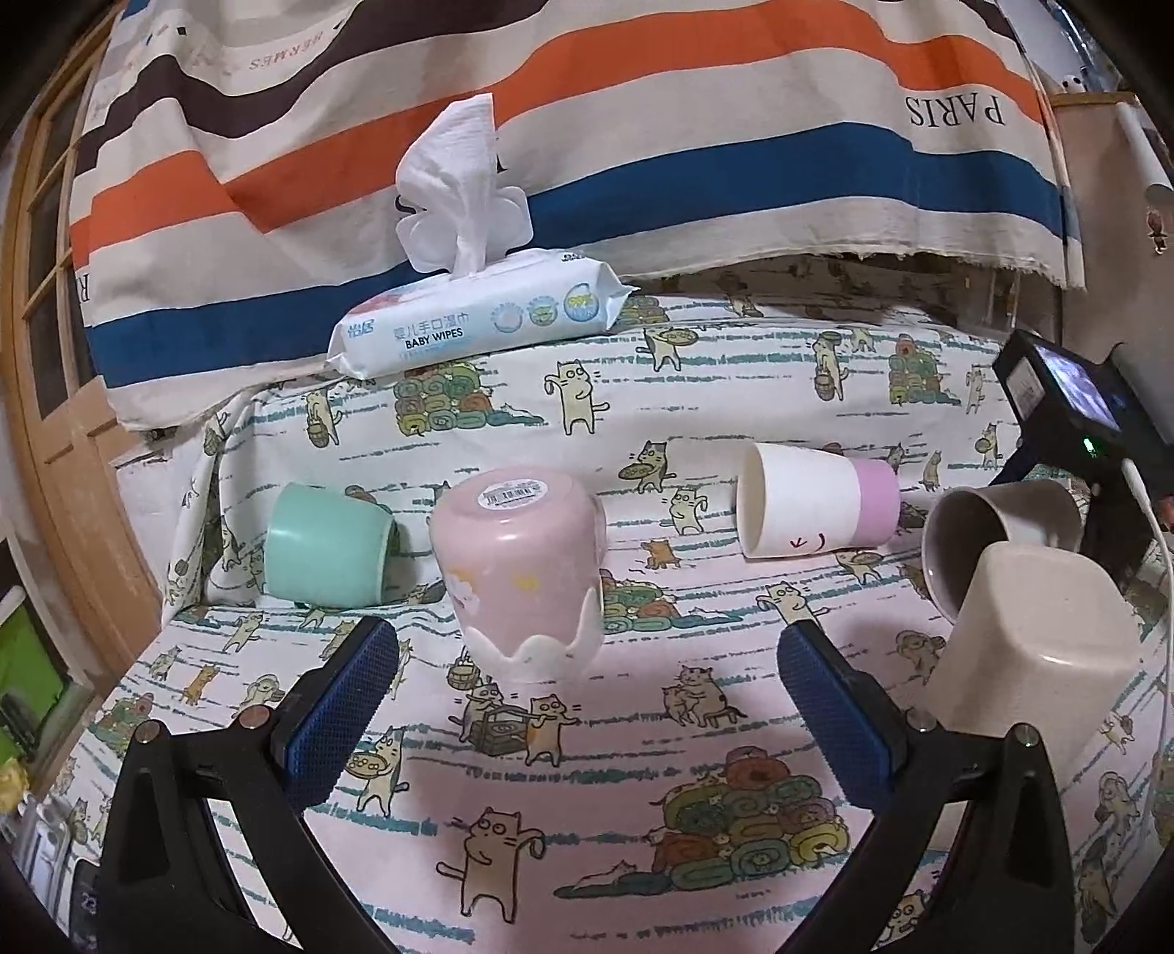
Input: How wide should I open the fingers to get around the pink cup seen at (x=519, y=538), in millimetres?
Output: 76 millimetres
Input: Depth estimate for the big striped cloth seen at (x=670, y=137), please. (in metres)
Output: 0.282 metres.
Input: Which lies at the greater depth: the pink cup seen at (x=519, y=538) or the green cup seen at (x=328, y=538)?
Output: The green cup, I'd say.
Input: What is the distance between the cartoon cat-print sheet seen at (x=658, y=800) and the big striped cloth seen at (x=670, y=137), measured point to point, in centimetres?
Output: I'd say 43.7 centimetres.
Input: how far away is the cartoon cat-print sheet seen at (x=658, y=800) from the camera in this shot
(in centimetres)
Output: Depth: 15.0 centimetres.
